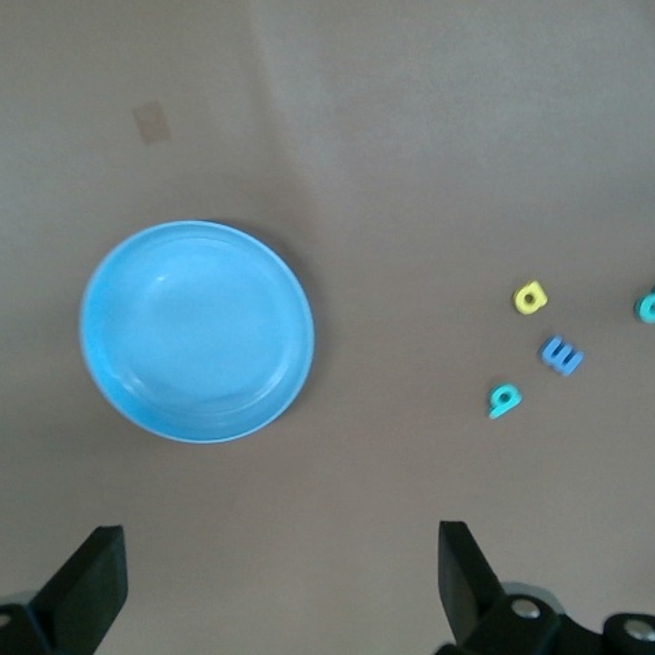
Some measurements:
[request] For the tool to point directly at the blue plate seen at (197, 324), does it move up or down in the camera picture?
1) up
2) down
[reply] 1) up
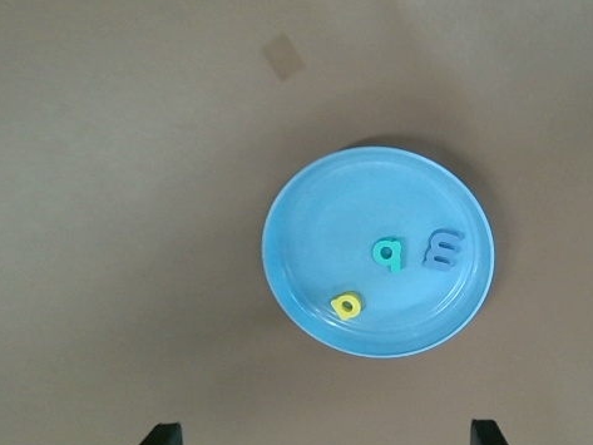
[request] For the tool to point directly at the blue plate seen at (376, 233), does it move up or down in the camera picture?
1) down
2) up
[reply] 2) up
